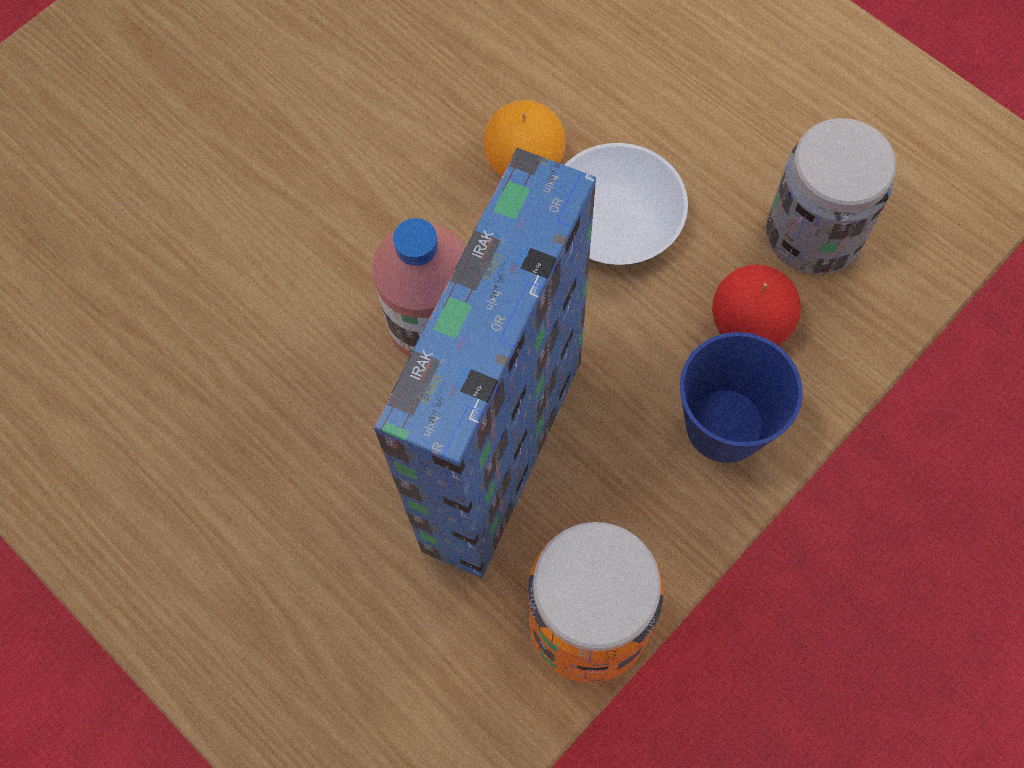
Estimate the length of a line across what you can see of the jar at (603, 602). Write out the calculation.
Physical size ≈ 8.3 cm
Opposite edges: (528, 602), (662, 602)
Size in pixels = 662 - 528 = 134 px
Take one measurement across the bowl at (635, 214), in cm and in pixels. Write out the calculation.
Physical size ≈ 10.0 cm
Opposite edges: (616, 143), (647, 258)
Size in pixels = √((647 - 616)² + (258 - 143)²) = 119 px
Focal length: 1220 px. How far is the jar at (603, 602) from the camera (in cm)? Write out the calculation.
Distance from the camera = focal length · physical size / size in pixels = 1220 · 8.3 / 134 = 75.6 cm
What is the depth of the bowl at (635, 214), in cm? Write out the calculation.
Distance from the camera = focal length · physical size / size in pixels = 1220 · 10.0 / 119 = 102.5 cm
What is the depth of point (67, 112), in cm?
104.4
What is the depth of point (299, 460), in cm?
92.6
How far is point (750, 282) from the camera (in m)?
0.906
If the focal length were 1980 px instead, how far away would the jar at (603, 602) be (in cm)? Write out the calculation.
Distance from the camera = focal length · physical size / size in pixels = 1980 · 8.3 / 134 = 122.6 cm
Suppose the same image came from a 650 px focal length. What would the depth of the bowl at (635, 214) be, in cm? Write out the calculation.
Distance from the camera = focal length · physical size / size in pixels = 650 · 10.0 / 119 = 54.6 cm
